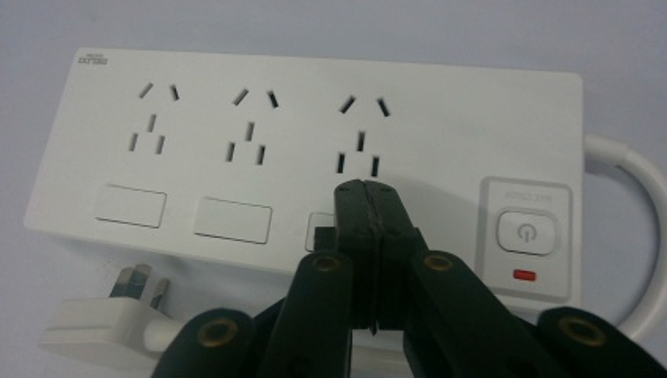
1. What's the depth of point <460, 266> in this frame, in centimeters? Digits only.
7.0
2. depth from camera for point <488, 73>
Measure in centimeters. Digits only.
12.6
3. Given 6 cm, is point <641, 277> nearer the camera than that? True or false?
False.
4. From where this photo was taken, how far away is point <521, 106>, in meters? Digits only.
0.122
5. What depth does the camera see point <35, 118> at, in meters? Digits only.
0.182
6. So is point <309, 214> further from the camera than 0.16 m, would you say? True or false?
False.
